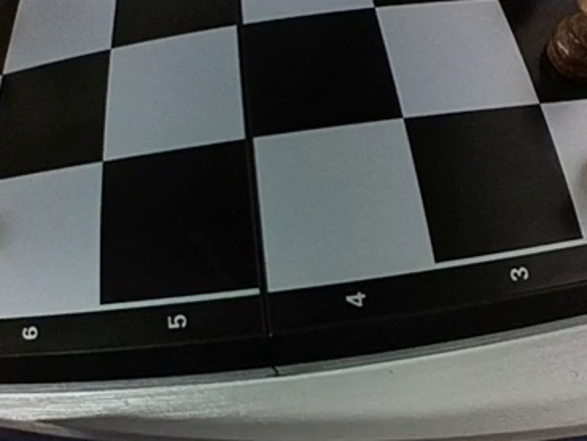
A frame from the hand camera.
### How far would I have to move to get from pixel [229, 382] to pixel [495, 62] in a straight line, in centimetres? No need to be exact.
About 9 cm apart.

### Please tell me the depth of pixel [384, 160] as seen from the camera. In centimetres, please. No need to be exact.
Close to 11 cm.

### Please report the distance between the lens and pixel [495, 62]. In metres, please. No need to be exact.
Roughly 0.11 m.

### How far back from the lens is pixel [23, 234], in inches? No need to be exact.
The depth is 4 in.

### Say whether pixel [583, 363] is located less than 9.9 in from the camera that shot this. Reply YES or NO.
YES.

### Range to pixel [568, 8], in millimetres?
Pixel [568, 8] sits about 119 mm away.

